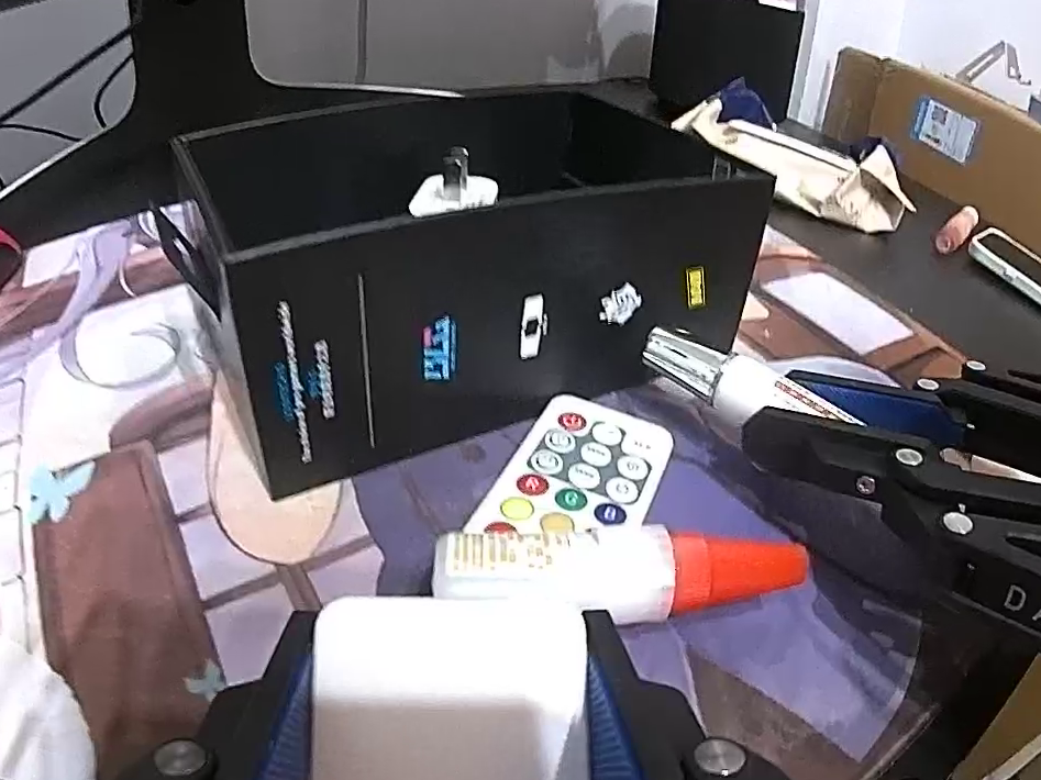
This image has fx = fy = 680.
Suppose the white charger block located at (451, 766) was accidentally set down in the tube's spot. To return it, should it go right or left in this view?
left

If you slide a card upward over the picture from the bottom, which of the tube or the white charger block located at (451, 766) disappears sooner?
the white charger block

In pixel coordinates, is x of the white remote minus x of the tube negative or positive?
negative

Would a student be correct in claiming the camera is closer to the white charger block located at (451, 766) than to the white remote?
yes

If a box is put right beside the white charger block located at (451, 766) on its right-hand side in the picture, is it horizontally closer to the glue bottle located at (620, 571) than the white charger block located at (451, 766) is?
yes

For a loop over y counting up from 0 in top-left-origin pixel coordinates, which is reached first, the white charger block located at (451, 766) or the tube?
the tube

